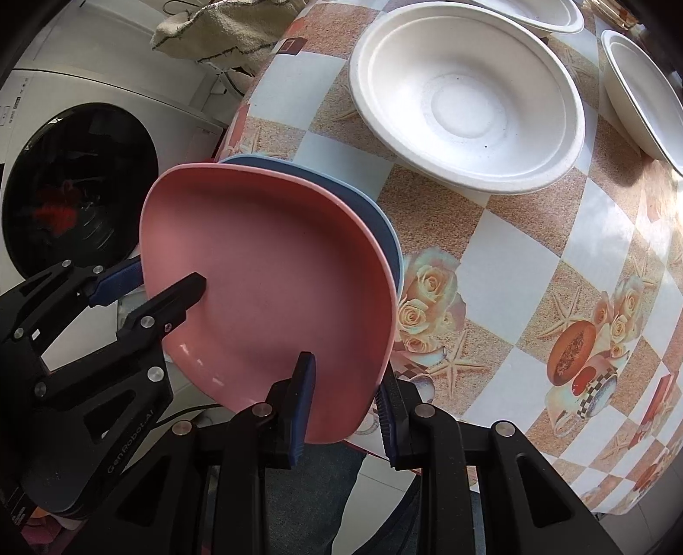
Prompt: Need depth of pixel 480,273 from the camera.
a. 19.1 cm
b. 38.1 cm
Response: a.

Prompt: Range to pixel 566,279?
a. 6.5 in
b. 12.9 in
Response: a.

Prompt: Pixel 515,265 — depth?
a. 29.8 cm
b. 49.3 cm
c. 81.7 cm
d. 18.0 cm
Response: d.

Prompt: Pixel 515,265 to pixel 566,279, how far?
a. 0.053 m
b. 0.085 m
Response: a.

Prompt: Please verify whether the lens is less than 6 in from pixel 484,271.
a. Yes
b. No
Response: b.

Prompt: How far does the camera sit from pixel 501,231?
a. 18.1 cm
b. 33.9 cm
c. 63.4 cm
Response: a.

